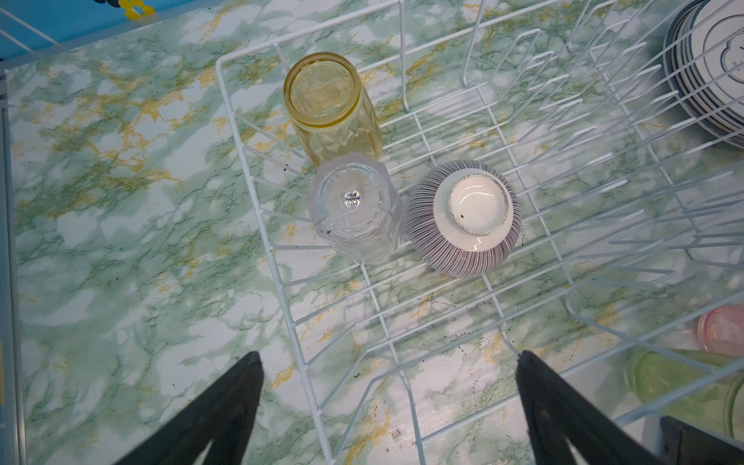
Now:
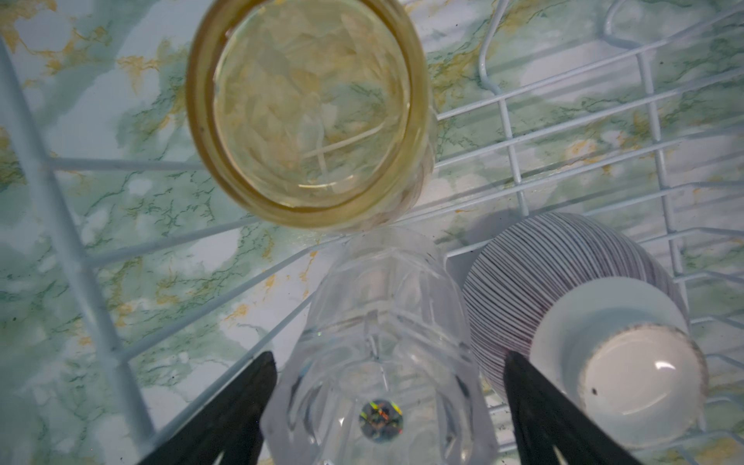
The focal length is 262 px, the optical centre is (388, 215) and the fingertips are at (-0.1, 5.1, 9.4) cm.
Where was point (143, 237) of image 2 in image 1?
[213, 213]
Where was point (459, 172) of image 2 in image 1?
[402, 157]
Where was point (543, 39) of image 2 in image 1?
[436, 90]
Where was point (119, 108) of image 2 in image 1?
[208, 143]
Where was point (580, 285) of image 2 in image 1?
[450, 174]
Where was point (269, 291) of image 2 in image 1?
[290, 239]
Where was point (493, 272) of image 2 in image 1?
[418, 187]
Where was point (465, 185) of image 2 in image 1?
[405, 162]
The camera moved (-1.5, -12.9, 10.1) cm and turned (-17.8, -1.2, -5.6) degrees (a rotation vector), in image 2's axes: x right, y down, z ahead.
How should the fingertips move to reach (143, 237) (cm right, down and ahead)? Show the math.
In image 1: (213, 213)
Lens distortion: small
With the camera's turn undone = (213, 213) rotated by (17.8, 1.2, 5.6) degrees = (215, 111)
Disparity in y = 111 − 237 = -126 px
Pixels from centre = 111 − 215 = -104 px
Depth = (focal length × move down − pixels from centre × move ahead) / disparity = (262 × (-12.9) − (-104) × 10.1) / (-126) = (-3379.8 − (-1050.4)) / (-126) = -2329.4 / (-126) = 18.5 cm
Right of the camera = (x − centre x) × depth / focal length = (143 − 388) × 18.5 / 262 = -17.3 cm
Down from the camera = (y − centre y) × depth / focal length = (237 − 215) × 18.5 / 262 = 1.6 cm
From the fingertips = (right, down, depth) − fingertips = (-17.3, 1.6, 18.5) − (-0.1, 5.1, 9.4) = (-17.2, -3.5, 9.1) cm
Between the fingers? no
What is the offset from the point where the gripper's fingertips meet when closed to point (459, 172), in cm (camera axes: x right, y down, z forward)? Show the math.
In image 1: (402, 157)
Lens distortion: small
With the camera's turn undone = (402, 157) rotated by (17.8, 1.2, 5.6) degrees = (420, 64)
Disparity in y = 64 − 172 = -108 px
Pixels from centre = 64 − 215 = -151 px
Depth = (focal length × move down − pixels from centre × move ahead) / disparity = (262 × (-12.9) − (-151) × 10.1) / (-108) = (-3379.8 − (-1525.1)) / (-108) = -1854.7 / (-108) = 17.2 cm
Right of the camera ≈ 4.6 cm
Down from the camera ≈ -2.6 cm
From the fingertips = (right, down, depth) − fingertips = (4.6, -2.6, 17.2) − (-0.1, 5.1, 9.4) = (4.7, -7.7, 7.8) cm
Between the fingers? no
